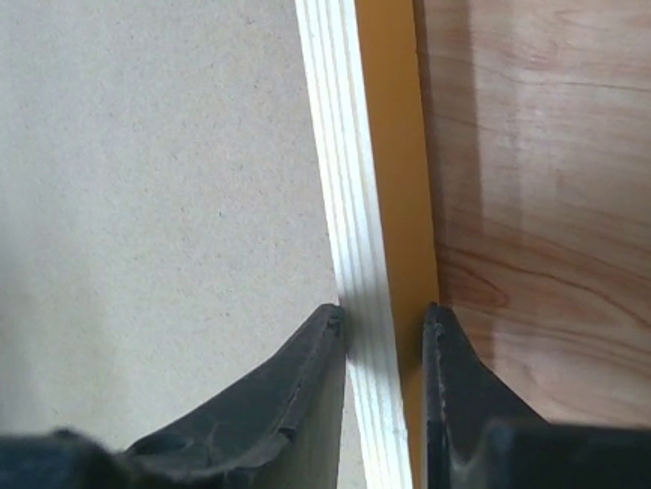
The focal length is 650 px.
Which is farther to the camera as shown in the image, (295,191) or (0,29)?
(0,29)

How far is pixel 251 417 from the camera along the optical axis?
84mm

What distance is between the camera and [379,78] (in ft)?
0.421

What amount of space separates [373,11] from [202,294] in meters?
0.122

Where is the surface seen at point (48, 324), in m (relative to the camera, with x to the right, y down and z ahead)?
(-0.123, 0.036, 0.306)

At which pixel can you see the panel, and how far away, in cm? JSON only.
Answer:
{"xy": [71, 157], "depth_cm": 24.4}

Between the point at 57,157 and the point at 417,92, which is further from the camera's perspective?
the point at 57,157

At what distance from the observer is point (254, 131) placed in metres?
0.176

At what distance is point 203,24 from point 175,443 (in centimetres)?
12.9

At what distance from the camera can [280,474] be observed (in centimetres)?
7.0

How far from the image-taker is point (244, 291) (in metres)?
0.203

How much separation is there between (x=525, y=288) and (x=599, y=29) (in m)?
0.057

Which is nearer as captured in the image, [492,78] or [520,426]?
[520,426]

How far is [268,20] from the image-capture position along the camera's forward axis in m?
0.160

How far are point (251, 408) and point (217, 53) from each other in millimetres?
116

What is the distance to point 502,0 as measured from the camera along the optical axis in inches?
4.83

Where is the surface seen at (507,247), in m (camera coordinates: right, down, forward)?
(0.041, 0.001, 0.141)

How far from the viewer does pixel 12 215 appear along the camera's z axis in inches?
11.53
